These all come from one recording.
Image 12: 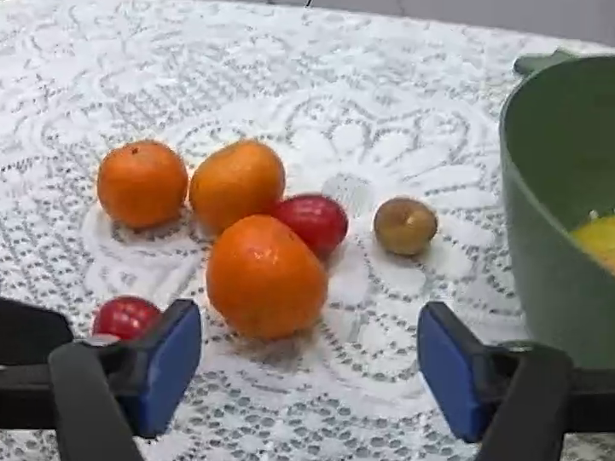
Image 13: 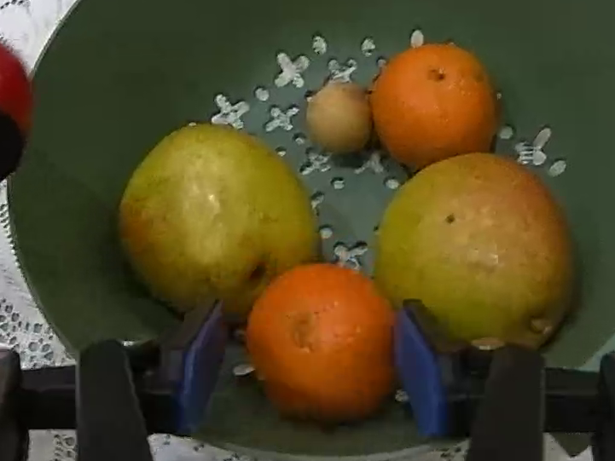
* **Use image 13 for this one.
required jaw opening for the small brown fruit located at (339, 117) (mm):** 25
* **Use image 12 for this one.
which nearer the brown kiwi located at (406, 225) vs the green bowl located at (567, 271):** green bowl
